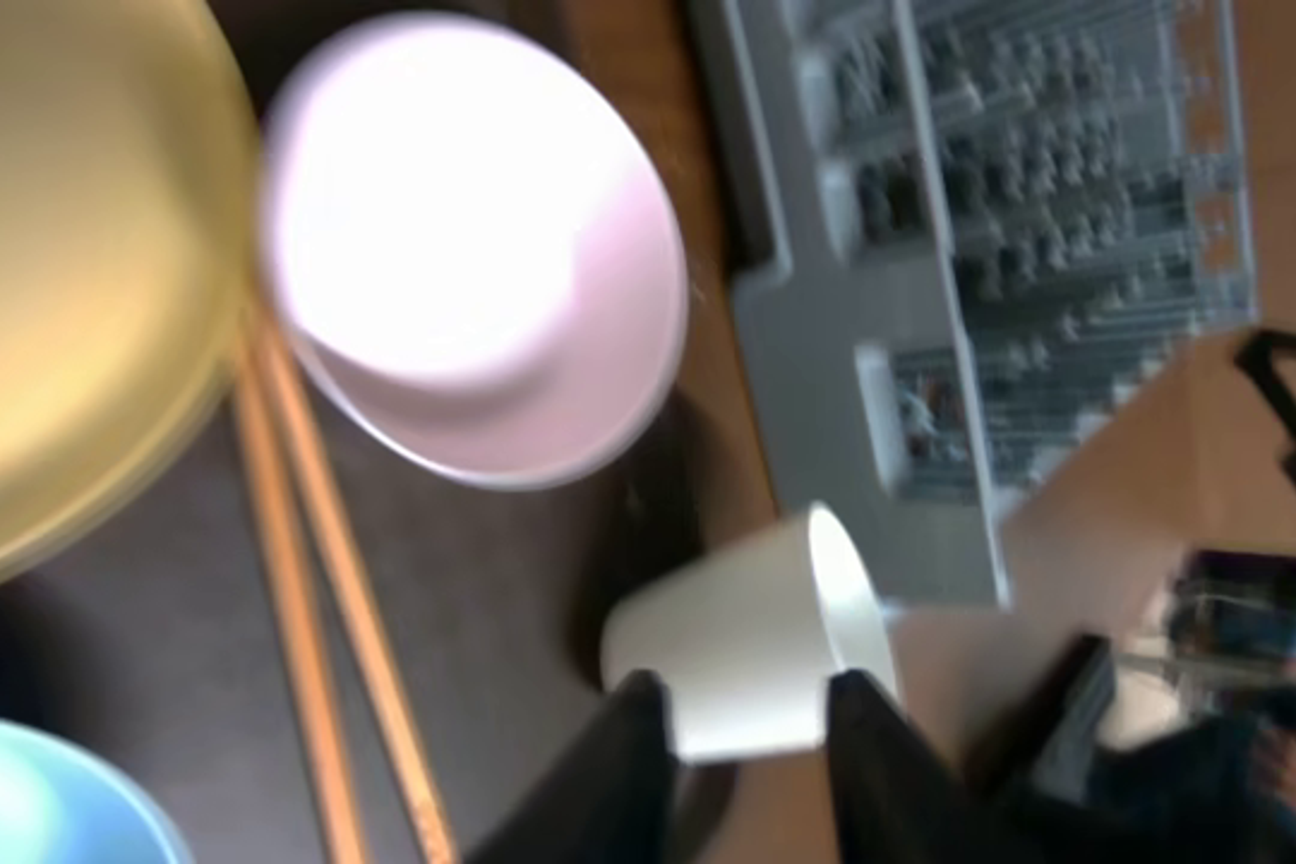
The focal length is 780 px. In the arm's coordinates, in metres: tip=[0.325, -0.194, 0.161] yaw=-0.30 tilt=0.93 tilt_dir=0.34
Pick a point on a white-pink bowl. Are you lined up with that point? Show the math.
White-pink bowl: at (476, 265)
Spot straight below the gripper: (287, 573)
Offset right in the image ≈ 0.050 m
Offset up in the image ≈ 0.093 m
Image right, in the arm's axes = (cos(yaw), sin(yaw)) = (cos(-0.30), sin(-0.30)) = (0.955, -0.296)
Image up, in the arm's axes = (-sin(yaw), cos(yaw)) = (0.296, 0.955)
Move = offset right × image right + offset up × image up = 0.050 × (0.955, -0.296) + 0.093 × (0.296, 0.955) = (0.075, 0.074) m
Goal = tip + move = (0.325, -0.194) + (0.075, 0.074) = (0.400, -0.120) m
Length of the move = √(0.075² + 0.074²) = 0.105 m
Lined up (within 0.02 m)? 0.105 ≥ 0.02, so no
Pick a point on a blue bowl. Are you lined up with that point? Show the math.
Blue bowl: at (58, 812)
Spot straight below the gripper: (287, 573)
Offset right in the image ≈ -0.047 m
Offset up in the image ≈ -0.044 m
Image right, in the arm's axes = (cos(yaw), sin(yaw)) = (cos(-0.30), sin(-0.30)) = (0.955, -0.296)
Image up, in the arm's axes = (-sin(yaw), cos(yaw)) = (0.296, 0.955)
Move = offset right × image right + offset up × image up = -0.047 × (0.955, -0.296) + (-0.044) × (0.296, 0.955) = (-0.058, -0.028) m
Goal = tip + move = (0.325, -0.194) + (-0.058, -0.028) = (0.267, -0.222) m
Length of the move = √((-0.058)² + (-0.028)²) = 0.064 m
Lined up (within 0.02 m)? 0.064 ≥ 0.02, so no
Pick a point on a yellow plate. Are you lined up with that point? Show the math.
Yellow plate: at (114, 133)
Spot straight below the gripper: (287, 573)
Offset right in the image ≈ -0.041 m
Offset up in the image ≈ 0.107 m
Image right, in the arm's axes = (cos(yaw), sin(yaw)) = (cos(-0.30), sin(-0.30)) = (0.955, -0.296)
Image up, in the arm's axes = (-sin(yaw), cos(yaw)) = (0.296, 0.955)
Move = offset right × image right + offset up × image up = -0.041 × (0.955, -0.296) + 0.107 × (0.296, 0.955) = (-0.007, 0.114) m
Goal = tip + move = (0.325, -0.194) + (-0.007, 0.114) = (0.318, -0.080) m
Length of the move = √((-0.007)² + 0.114²) = 0.114 m
Lined up (within 0.02 m)? 0.114 ≥ 0.02, so no
